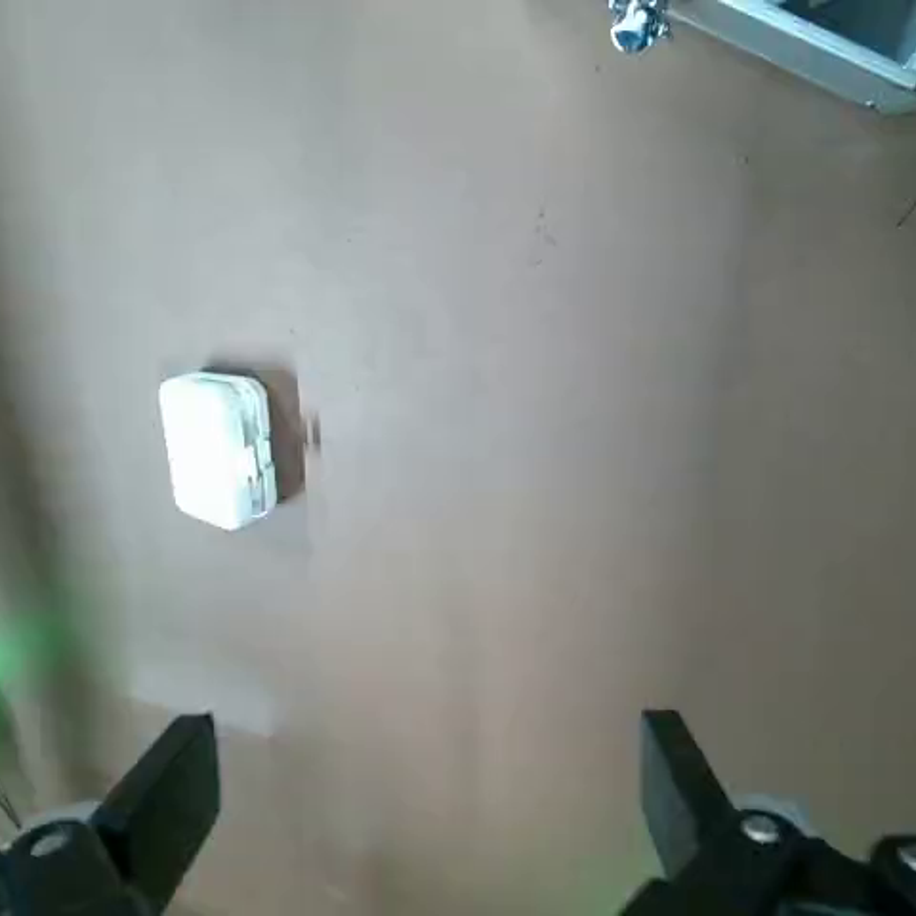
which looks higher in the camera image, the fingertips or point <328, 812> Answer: the fingertips
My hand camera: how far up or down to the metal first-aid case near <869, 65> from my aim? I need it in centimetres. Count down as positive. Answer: -18.2
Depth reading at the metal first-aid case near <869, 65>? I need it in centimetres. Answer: 26.1
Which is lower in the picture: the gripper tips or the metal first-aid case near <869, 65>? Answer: the gripper tips
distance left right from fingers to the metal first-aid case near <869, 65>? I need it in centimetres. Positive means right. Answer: +14.9
